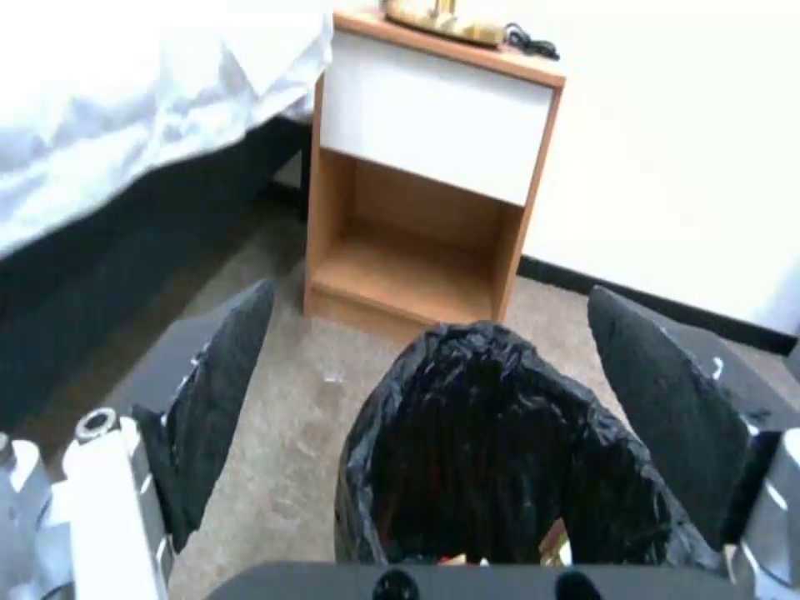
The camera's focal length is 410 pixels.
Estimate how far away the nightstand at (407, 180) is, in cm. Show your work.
Real size: about 38.7 cm
Edges: (312, 157), (531, 212)
Size in pixels = sqrt((531 - 312)^2 + (212 - 157)^2) = 226 px
Distance = focal length * real size / size in pixels = 410 * 38.7 / 226 = 70.2 cm
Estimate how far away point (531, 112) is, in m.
0.62
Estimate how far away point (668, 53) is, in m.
0.87
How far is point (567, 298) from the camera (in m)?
1.06
